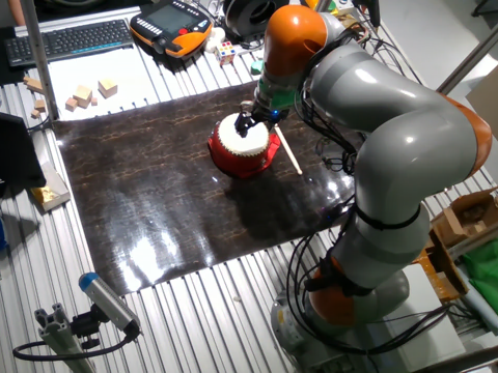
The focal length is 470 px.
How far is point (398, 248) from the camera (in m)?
0.826
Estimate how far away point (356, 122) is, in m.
0.848
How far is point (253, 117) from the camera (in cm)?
123.9
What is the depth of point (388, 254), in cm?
84.3
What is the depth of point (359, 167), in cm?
75.2
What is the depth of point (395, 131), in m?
0.717
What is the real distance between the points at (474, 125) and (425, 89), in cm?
11.0
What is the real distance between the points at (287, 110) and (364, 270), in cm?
52.7
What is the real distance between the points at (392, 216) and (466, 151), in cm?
14.3
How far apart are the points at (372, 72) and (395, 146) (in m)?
0.184
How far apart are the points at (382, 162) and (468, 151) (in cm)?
12.6
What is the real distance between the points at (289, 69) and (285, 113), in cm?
26.7
